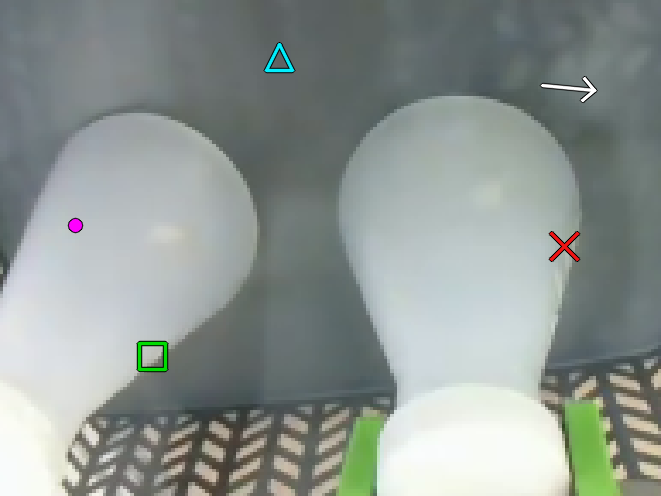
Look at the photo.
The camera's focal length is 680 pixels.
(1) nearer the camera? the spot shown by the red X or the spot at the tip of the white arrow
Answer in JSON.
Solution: {"value": "spot shown by the red X"}
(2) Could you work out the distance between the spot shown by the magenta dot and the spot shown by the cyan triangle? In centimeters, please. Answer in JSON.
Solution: {"value_cm": 8.9}
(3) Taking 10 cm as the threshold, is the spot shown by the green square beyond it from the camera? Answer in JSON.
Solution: {"value": true}
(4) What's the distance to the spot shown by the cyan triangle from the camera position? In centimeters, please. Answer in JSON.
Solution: {"value_cm": 22.7}
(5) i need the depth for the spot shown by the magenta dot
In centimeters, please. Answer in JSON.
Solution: {"value_cm": 19.0}
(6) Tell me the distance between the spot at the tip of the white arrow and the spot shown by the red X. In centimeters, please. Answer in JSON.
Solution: {"value_cm": 6.7}
